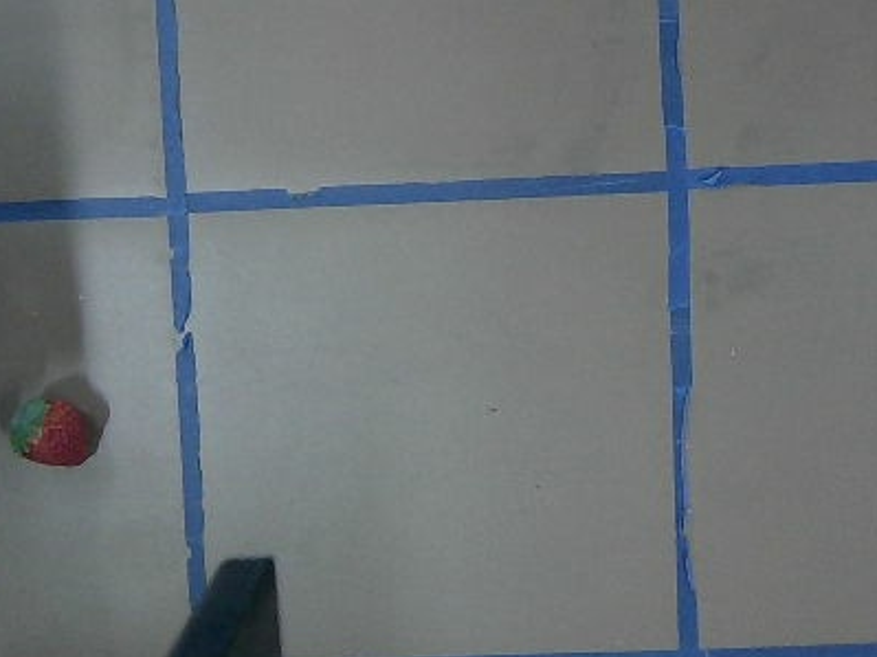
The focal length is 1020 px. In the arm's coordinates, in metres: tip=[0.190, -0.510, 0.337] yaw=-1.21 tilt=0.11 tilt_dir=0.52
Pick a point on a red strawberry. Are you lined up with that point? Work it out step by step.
Red strawberry: at (53, 436)
Where the gripper would land: (550, 334)
Gap right in the picture ≈ -0.233 m
Gap up in the picture ≈ -0.042 m
Picture right, in the arm's axes = (cos(yaw), sin(yaw)) = (cos(-1.21), sin(-1.21)) = (0.353, -0.936)
Picture up, in the arm's axes = (-sin(yaw), cos(yaw)) = (0.936, 0.353)
Move = gap right · picture right + gap up · picture up = -0.233 · (0.353, -0.936) + (-0.042) · (0.936, 0.353) = (-0.122, 0.203) m
Target = tip + move = (0.190, -0.510) + (-0.122, 0.203) = (0.068, -0.307) m
Length of the move = √((-0.122)² + 0.203²) = 0.237 m
Lined up (within 0.02 m)? 0.237 ≥ 0.02, so no
